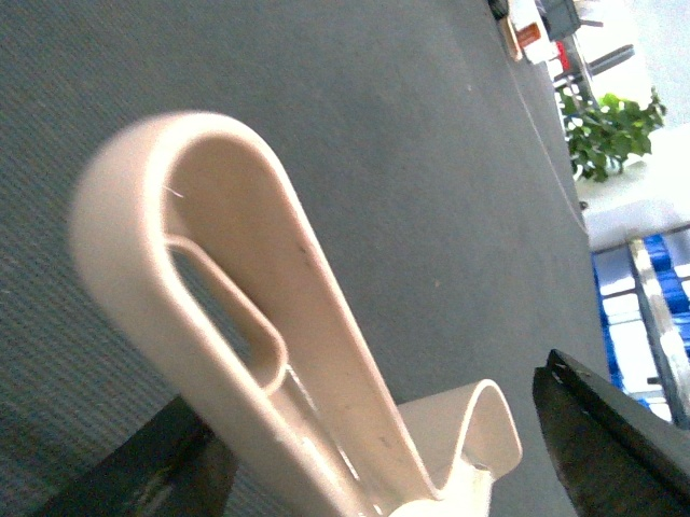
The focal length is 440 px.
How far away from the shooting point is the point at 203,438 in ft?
0.243

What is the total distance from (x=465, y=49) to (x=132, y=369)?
72.1 centimetres

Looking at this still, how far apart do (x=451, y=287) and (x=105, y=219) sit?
0.956 ft

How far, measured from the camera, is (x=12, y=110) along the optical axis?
119mm

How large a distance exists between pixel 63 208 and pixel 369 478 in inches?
4.33

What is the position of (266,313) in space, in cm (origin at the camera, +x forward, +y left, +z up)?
(7.2, 1.5, -0.8)

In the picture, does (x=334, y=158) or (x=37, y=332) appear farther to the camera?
(x=334, y=158)

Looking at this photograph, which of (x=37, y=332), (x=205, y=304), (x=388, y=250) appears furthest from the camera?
(x=388, y=250)

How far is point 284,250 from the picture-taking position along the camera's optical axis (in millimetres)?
65

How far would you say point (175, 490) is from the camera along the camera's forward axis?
67mm

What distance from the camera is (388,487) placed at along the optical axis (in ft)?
0.320

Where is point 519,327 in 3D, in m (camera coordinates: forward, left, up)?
(0.427, -0.161, -0.061)

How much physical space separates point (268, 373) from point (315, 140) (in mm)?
189

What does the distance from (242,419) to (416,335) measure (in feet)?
0.678

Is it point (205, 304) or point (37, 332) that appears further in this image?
point (205, 304)

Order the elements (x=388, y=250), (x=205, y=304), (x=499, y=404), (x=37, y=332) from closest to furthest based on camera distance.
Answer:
(x=37, y=332) < (x=205, y=304) < (x=499, y=404) < (x=388, y=250)

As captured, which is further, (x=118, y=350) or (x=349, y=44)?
(x=349, y=44)

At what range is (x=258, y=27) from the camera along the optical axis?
0.761 ft

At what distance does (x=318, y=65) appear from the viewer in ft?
0.896

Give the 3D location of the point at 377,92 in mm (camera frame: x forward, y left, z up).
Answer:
(340, -17, 138)

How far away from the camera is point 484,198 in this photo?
48.3 centimetres

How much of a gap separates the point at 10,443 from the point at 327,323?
0.083m

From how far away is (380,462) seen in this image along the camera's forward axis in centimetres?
9.3
